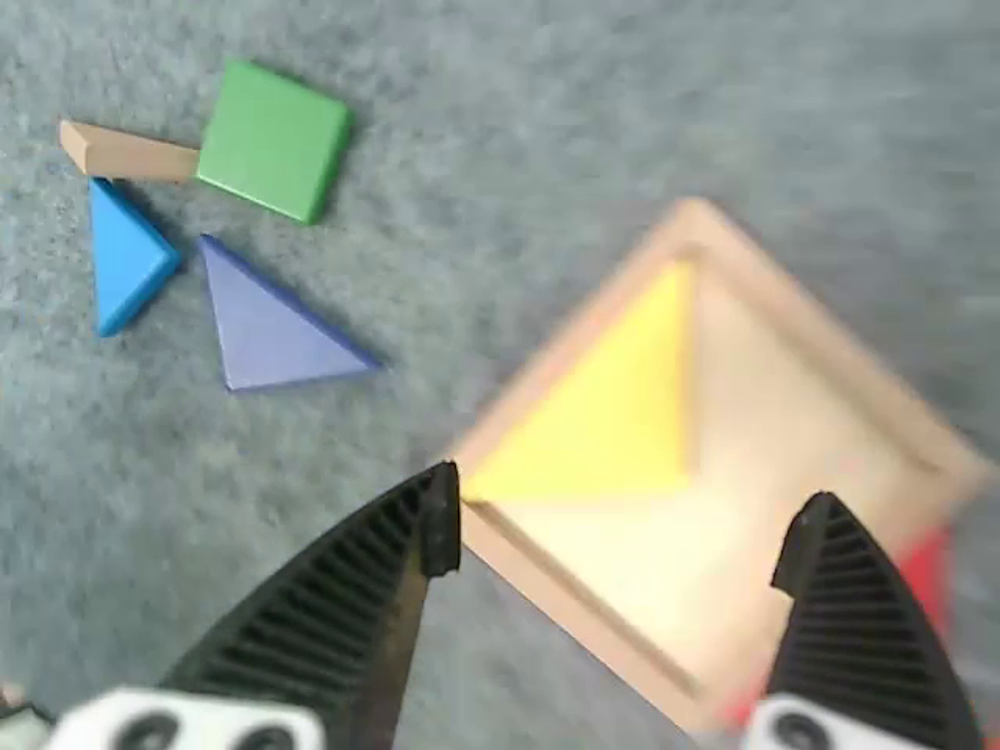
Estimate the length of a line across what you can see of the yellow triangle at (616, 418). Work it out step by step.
Real span ≈ 5.0 cm
Opposite edges: (567, 370), (683, 482)
Apparent span = √((683 - 567)² + (482 - 370)²) = 161 px
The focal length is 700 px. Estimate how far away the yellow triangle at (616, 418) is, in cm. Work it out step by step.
Depth = focal length × real span / apparent span = 700 × 5.0 / 161 = 21.7 cm
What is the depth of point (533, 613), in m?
0.230
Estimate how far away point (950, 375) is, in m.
0.210
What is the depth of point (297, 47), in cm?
20.7
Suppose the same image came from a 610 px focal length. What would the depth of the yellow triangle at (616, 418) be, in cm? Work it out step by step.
Depth = focal length × real span / apparent span = 610 × 5.0 / 161 = 18.9 cm
